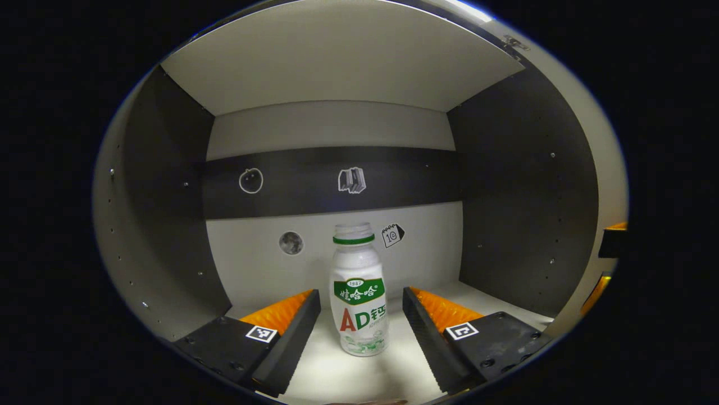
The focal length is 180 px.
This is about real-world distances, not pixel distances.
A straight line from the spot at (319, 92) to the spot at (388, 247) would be 337 millimetres long.
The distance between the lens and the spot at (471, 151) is 292 millimetres.
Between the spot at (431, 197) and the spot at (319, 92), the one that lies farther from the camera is the spot at (431, 197).
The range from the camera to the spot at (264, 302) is 262 millimetres.
